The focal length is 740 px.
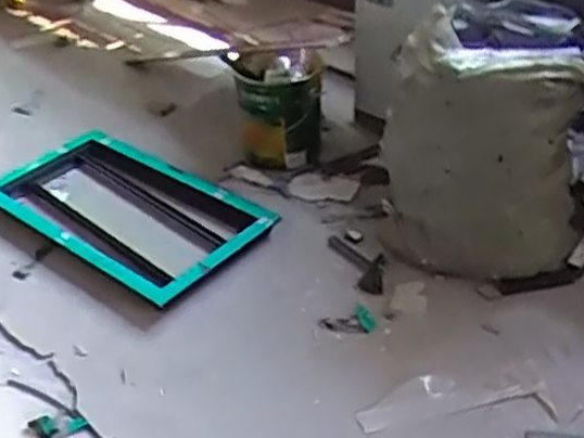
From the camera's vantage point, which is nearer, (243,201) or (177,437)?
(177,437)

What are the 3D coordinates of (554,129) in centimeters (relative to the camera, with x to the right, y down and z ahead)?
(58.3, -19.9, 165.8)

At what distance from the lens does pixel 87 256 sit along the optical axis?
6.903ft

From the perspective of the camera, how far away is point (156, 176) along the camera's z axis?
95.26 inches

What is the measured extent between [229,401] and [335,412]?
0.851ft

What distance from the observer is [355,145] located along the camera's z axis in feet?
8.302

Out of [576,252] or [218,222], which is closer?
[576,252]

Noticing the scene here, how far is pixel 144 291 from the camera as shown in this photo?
1.979m

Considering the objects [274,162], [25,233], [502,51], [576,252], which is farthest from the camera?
[274,162]

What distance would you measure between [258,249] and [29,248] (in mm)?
698

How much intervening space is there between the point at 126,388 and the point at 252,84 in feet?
3.068

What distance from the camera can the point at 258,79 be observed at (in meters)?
2.214

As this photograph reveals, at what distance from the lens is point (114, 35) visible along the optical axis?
2.728 meters

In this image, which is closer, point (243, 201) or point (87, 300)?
point (87, 300)

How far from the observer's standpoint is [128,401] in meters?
1.783

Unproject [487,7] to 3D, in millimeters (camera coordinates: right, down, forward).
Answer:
(476, -515, 1816)

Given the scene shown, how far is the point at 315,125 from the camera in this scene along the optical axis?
2361mm

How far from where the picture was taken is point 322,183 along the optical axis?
2333 millimetres

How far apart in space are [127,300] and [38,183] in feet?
2.111

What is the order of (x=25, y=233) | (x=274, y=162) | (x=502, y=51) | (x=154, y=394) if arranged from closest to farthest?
(x=502, y=51), (x=154, y=394), (x=25, y=233), (x=274, y=162)

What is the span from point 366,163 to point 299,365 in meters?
0.811

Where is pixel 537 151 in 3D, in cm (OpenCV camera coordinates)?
(55.0, -15.2, 166.6)

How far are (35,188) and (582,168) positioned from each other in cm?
170.4
